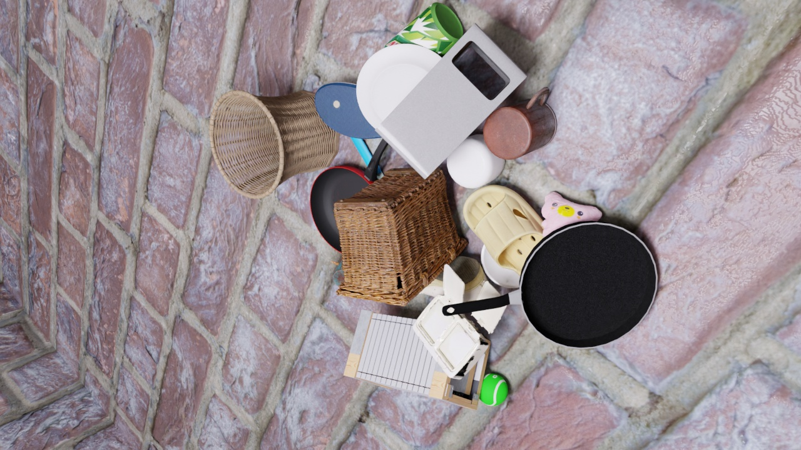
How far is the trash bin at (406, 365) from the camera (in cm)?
120.0
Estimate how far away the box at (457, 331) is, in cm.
105.0
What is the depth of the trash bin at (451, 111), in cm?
96.1
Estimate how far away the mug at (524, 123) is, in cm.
96.0
